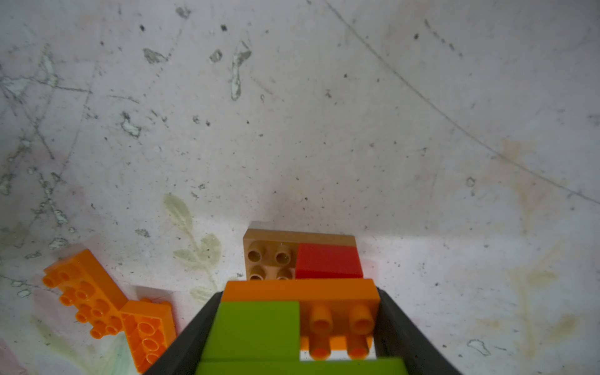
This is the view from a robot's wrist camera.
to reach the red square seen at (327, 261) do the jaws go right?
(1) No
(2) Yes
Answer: (2) Yes
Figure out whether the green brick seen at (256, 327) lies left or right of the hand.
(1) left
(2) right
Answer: (1) left
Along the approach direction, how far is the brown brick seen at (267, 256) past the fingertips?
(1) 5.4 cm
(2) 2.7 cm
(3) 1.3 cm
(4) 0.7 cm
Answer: (2) 2.7 cm
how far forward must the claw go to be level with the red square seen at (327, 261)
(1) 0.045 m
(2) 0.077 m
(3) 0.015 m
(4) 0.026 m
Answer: (3) 0.015 m
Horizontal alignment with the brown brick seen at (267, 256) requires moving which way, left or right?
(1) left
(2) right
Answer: (1) left
